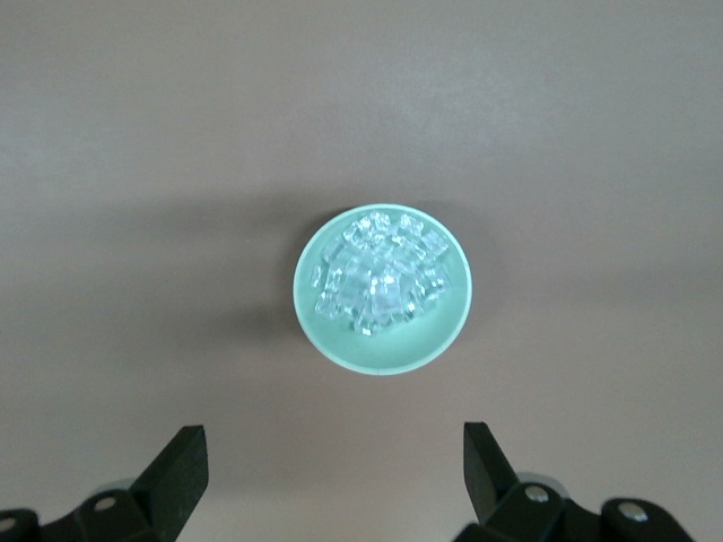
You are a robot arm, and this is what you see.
Tell me how much farther the gripper must advance to line up with the pale green bowl located at column 404, row 347.

195 mm

How far across, left or right, is the pale green bowl located at column 404, row 347 from the jaws?

Right: 46 mm

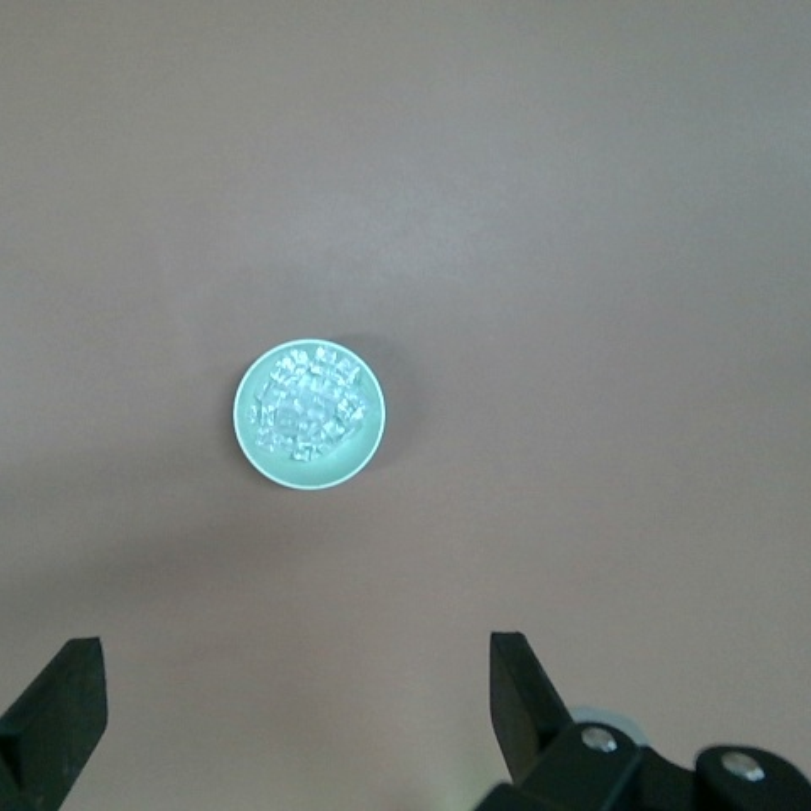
Tell me how much farther the gripper must advance to line up with the pale green bowl located at column 316, row 473.

440 mm

